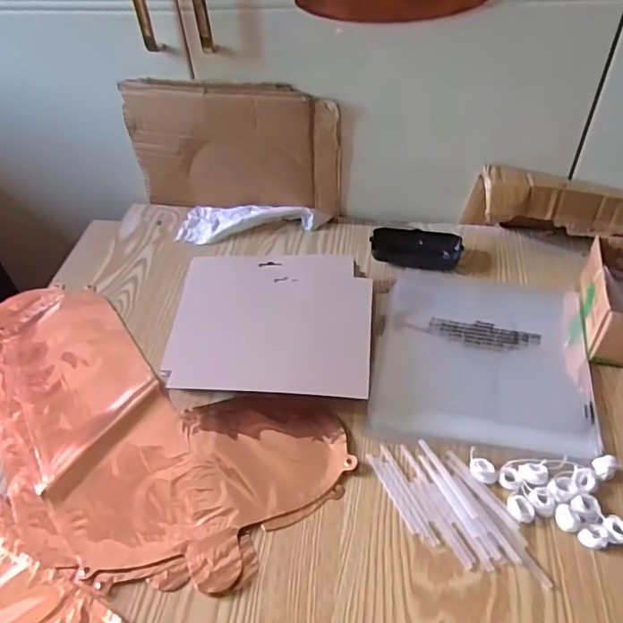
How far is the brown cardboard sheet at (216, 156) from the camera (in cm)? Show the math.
Opposite edges: (131, 143), (341, 153)
Real size ≈ 27.1 cm
Apparent size = √((341 − 131)² + (153 − 143)²) = 210 px
Focal length ≈ 530 px
Depth = focal length × real size / apparent size = 530 × 27.1 / 210 = 68.4 cm
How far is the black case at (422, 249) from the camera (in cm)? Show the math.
Opposite edges: (369, 240), (463, 250)
Real size ≈ 12.0 cm
Apparent size = √((463 − 369)² + (250 − 240)²) = 95 px
Depth = focal length × real size / apparent size = 530 × 12.0 / 95 = 66.9 cm
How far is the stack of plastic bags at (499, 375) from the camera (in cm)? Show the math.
Opposite edges: (374, 350), (591, 376)
Real size ≈ 22.8 cm
Apparent size = √((591 − 374)² + (376 − 350)²) = 219 px
Depth = focal length × real size / apparent size = 530 × 22.8 / 219 = 55.2 cm
